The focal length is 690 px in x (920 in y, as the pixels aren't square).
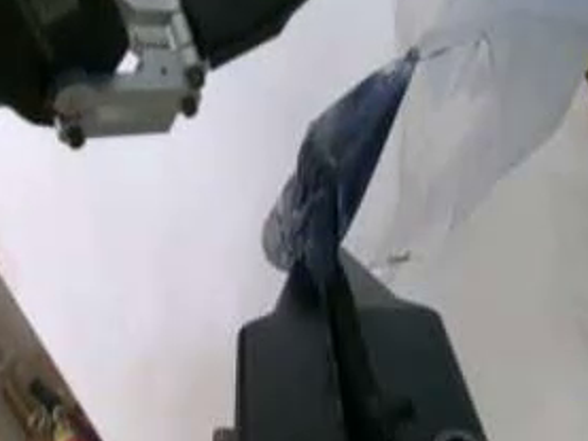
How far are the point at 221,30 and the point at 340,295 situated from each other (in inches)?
4.51

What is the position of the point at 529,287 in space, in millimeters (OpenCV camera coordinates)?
(161, 35, 482)

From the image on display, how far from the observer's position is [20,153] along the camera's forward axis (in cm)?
71.4

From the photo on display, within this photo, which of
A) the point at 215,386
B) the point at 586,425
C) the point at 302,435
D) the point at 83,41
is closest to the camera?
the point at 302,435

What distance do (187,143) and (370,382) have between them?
1.638ft

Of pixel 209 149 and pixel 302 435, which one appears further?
pixel 209 149

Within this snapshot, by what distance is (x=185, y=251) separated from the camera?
640mm

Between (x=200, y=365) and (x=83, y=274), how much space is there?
0.155 metres

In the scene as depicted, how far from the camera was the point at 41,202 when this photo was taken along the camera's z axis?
72.3cm

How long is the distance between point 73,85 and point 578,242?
0.361 metres

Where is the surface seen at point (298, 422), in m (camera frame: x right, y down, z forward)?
(0.000, 0.024, 0.105)

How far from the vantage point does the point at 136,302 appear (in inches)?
27.63

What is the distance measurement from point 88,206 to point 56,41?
53.1 centimetres

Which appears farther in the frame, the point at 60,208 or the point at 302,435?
the point at 60,208

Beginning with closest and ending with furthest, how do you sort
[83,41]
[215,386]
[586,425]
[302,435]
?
[302,435]
[83,41]
[586,425]
[215,386]

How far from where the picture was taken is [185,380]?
0.704m

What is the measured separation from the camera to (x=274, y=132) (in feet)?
1.793

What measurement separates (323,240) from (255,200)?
454 millimetres

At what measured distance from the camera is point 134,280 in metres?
0.691

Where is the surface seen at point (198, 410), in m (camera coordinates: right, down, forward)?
(-0.101, 0.150, 0.712)

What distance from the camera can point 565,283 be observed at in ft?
1.533

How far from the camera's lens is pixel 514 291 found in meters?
0.488
